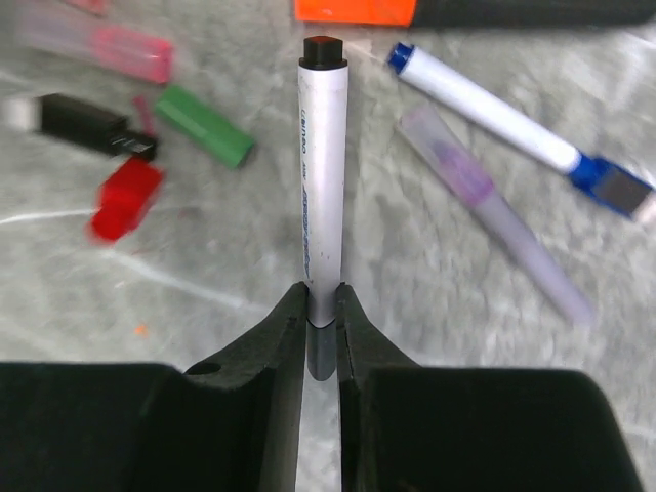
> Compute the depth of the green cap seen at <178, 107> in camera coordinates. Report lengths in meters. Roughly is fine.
Estimated at 0.12 m.
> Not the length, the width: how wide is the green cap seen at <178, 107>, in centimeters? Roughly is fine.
The green cap seen at <178, 107>: about 1 cm.
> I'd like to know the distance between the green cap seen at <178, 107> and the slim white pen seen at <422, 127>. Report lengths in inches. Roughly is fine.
Somewhere around 3 in.
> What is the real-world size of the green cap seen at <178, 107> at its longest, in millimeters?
I'd say 31 mm.
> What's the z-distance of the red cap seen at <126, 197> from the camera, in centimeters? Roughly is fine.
11 cm, roughly.
